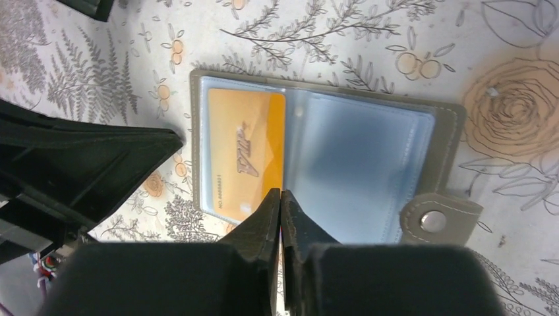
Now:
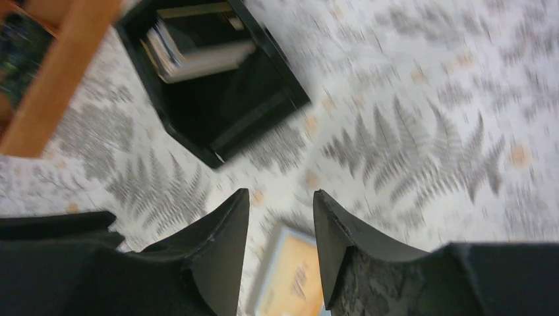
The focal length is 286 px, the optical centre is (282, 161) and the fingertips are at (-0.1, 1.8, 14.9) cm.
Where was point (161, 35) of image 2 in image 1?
out of view
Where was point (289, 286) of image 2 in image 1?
[234, 163]
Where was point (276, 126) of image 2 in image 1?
out of view
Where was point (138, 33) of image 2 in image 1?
out of view
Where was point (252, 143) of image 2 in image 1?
out of view
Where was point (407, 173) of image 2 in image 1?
out of view
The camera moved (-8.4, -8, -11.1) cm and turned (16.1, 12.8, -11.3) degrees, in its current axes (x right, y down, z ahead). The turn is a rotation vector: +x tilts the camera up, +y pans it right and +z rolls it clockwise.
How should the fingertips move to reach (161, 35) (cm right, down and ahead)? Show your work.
In image 1: out of view, so can't triangulate
Depth by eye ≈ 28.6 cm
Right of the camera ≈ -12.2 cm
Down from the camera ≈ -12.8 cm
From the fingertips = (right, down, depth) - fingertips = (-12.2, -12.8, 28.6) - (-0.1, 1.8, 14.9) = (-12.1, -14.6, 13.7) cm
If I closed now, would that point be between the fingertips? no
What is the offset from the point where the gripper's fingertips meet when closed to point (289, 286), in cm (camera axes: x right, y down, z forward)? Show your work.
In image 1: (234, 163)
Lens distortion: small
With the camera's turn undone = (234, 163) rotated by (-16.1, -12.8, 11.3) degrees = (153, 231)
Disparity in x = 153 - 289 = -136 px
Pixels from centre = 153 - 282 = -129 px
Depth = (focal length × move right - pixels from centre × move ahead) / disparity = (286 × (-8.4) - (-129) × (-11.1)) / (-136) = (-2402.4 - 1431.9) / (-136) = -3834.3 / (-136) = 28.2 cm
Right of the camera ≈ 0.7 cm
Down from the camera ≈ 12.5 cm
From the fingertips = (right, down, depth) - fingertips = (0.7, 12.5, 28.2) - (-0.1, 1.8, 14.9) = (0.8, 10.7, 13.3) cm
If I closed now, would that point be between the fingertips? no
